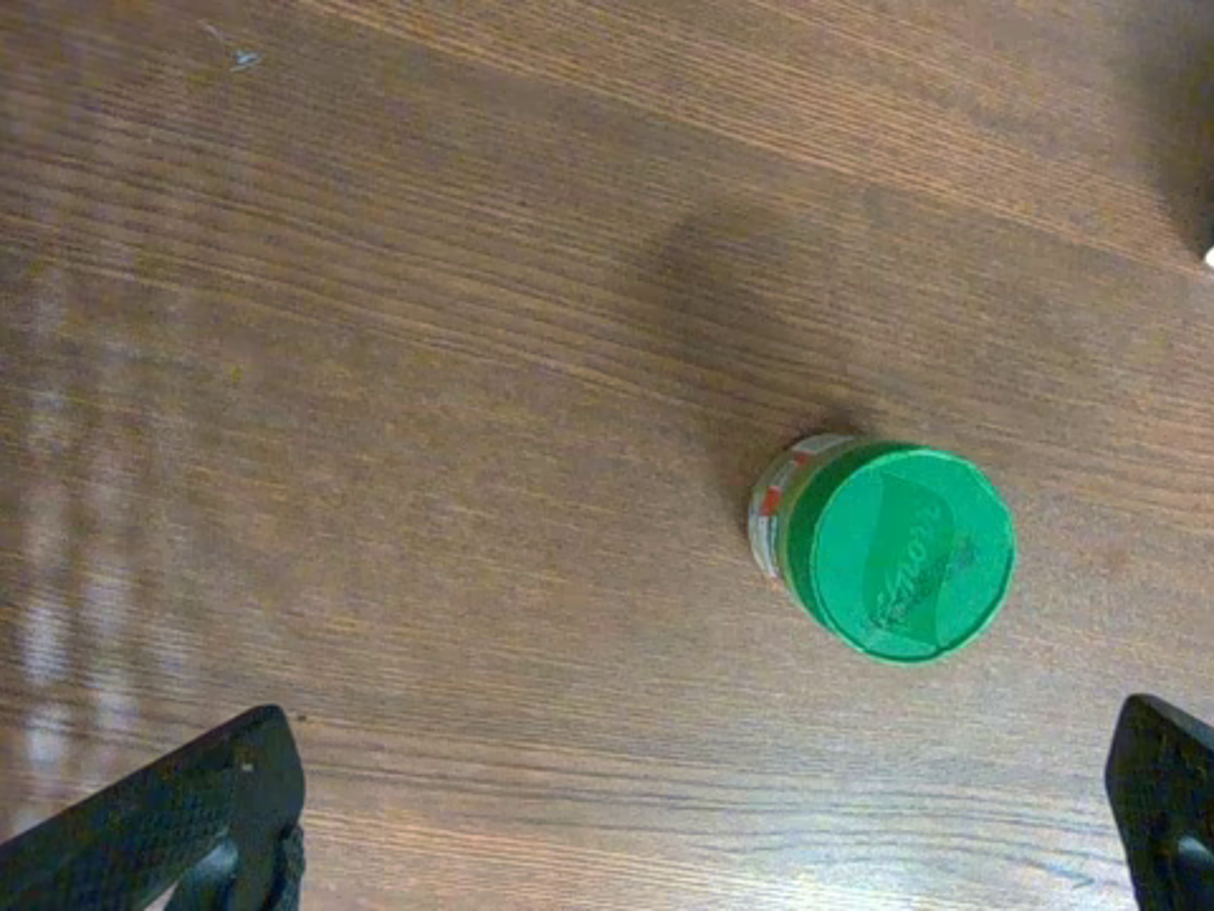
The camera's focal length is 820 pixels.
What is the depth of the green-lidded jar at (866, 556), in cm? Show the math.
Physical span: about 6.5 cm
Opposite edges: (809, 614), (964, 459)
Span in the image = sqrt((964 - 809)^2 + (614 - 459)^2) = 219 px
Distance from the camera = focal length * physical span / span in the image = 820 * 6.5 / 219 = 24.3 cm
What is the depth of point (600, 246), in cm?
30.4
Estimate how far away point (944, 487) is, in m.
0.244
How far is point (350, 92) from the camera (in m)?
0.285
